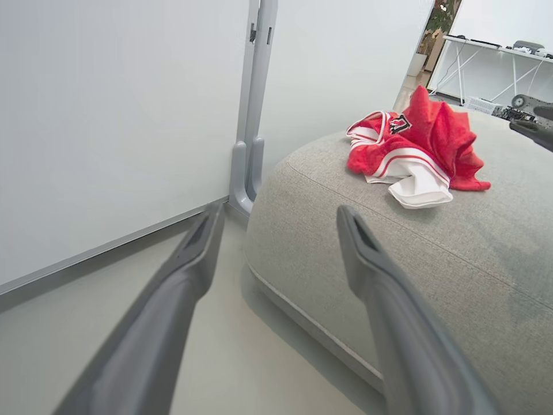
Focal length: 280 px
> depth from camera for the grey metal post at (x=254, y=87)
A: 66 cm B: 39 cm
A: 66 cm
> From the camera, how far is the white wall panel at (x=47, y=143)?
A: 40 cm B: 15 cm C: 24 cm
A: 40 cm
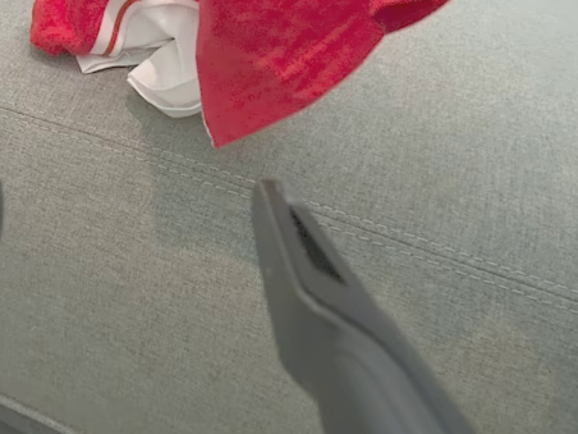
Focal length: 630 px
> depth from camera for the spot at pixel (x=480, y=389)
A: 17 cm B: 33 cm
B: 33 cm
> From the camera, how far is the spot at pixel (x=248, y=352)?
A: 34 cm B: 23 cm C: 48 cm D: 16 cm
A: 34 cm
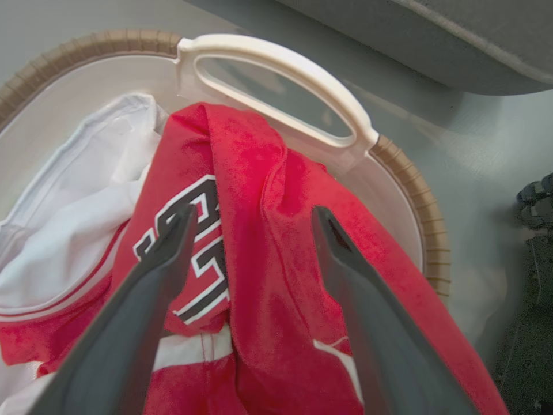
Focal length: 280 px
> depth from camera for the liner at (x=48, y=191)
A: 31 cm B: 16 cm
B: 16 cm
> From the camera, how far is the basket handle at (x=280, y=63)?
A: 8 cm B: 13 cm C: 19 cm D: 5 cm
B: 13 cm
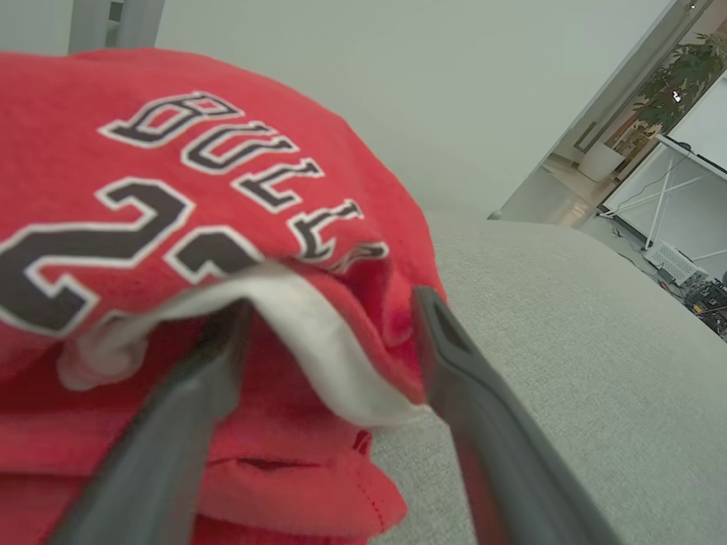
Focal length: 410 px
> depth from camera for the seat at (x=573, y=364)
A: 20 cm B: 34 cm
B: 34 cm
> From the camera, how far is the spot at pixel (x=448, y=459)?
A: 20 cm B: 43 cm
A: 20 cm
